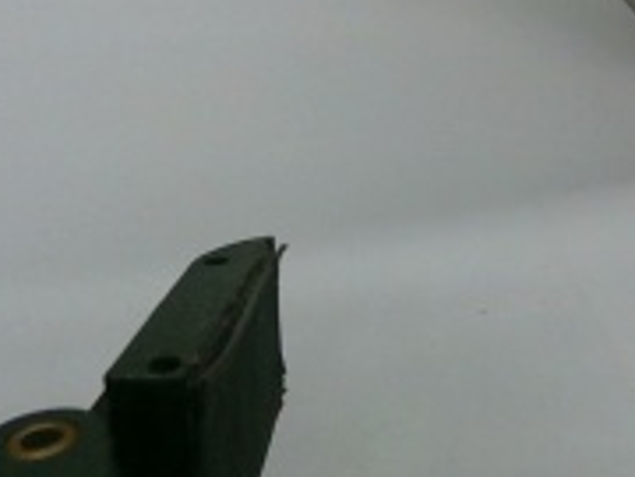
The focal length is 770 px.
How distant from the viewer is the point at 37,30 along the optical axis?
0.890ft

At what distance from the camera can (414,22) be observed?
28.7 centimetres

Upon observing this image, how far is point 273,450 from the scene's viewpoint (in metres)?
0.163

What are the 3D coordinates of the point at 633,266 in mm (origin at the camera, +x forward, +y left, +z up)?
(203, -88, -8)

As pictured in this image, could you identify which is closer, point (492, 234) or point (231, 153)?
point (492, 234)

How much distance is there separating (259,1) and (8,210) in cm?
12.9

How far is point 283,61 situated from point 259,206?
0.073m

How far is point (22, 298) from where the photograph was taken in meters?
0.189

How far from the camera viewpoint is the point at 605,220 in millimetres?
216

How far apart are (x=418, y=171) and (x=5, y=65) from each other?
136 mm

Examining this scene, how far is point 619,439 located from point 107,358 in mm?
116

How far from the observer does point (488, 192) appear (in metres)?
0.222

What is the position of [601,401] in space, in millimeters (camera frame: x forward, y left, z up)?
(173, -67, -38)

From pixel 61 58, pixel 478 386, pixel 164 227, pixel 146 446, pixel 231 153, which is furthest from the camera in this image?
pixel 61 58

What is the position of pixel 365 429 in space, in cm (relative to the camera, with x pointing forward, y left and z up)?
(16.7, -1.1, -4.1)

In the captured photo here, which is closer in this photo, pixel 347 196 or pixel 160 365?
pixel 160 365

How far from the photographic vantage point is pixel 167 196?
21.5 centimetres

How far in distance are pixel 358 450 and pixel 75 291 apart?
0.078m

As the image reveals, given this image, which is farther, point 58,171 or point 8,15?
point 8,15

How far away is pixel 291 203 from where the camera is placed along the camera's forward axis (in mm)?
215

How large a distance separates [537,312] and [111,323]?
0.340 ft

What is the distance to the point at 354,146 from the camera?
0.234m

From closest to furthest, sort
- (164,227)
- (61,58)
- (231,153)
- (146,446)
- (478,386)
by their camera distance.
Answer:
(146,446) → (478,386) → (164,227) → (231,153) → (61,58)
